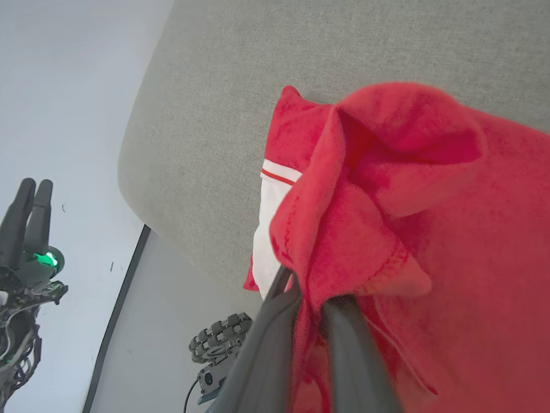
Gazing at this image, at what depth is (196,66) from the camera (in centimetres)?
40.1

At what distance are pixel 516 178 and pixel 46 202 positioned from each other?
433 mm

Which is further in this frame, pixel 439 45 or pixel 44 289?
pixel 44 289

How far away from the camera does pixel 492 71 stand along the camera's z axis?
0.530ft

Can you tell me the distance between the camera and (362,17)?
233 mm

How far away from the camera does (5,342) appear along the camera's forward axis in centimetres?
29.4

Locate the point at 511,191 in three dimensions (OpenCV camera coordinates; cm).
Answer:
(12.9, -0.8, 13.8)

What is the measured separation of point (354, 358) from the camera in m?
0.059

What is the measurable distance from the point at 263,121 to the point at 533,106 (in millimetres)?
218

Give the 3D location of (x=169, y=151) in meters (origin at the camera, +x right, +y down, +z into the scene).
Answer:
(-0.147, -0.077, 0.412)

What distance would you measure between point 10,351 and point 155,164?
265mm

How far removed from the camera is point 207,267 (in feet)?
1.098

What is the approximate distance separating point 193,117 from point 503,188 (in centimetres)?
34.9

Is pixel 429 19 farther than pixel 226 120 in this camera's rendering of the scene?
No

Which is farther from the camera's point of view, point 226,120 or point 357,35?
point 226,120

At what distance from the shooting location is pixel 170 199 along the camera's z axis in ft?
1.302

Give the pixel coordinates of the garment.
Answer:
(486, 218)

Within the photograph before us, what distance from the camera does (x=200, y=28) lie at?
0.418 m
